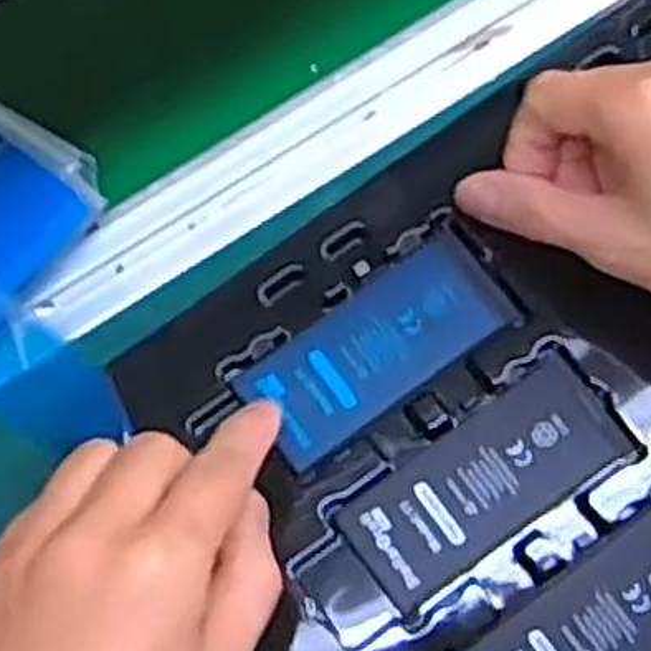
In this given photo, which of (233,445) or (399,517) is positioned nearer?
(233,445)

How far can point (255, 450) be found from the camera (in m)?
0.329

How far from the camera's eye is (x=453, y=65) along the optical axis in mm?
553

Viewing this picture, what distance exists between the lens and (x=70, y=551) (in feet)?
0.942

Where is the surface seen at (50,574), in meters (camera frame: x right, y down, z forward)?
(-0.068, 0.062, 0.285)

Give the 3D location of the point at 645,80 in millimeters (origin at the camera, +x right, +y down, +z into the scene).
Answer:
(99, -76, 359)

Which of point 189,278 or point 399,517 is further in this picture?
point 189,278

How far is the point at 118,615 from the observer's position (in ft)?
0.902

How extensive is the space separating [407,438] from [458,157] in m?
0.106

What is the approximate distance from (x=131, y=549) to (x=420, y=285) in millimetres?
179

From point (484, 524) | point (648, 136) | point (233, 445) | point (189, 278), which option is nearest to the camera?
point (233, 445)

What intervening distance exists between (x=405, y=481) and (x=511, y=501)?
0.123 ft

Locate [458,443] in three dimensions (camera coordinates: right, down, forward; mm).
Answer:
(47, 42, 408)

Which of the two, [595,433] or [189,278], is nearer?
[595,433]

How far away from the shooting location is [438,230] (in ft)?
1.408

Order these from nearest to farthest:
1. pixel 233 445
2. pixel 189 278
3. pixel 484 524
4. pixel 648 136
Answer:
1. pixel 233 445
2. pixel 648 136
3. pixel 484 524
4. pixel 189 278

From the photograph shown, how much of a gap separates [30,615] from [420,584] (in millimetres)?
155

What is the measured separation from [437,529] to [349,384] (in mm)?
60

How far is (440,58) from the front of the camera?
557 millimetres

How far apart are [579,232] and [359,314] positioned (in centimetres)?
8.6

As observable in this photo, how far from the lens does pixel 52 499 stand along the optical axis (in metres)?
0.310

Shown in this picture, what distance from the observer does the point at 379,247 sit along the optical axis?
1.405 feet

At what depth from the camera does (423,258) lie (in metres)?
0.429
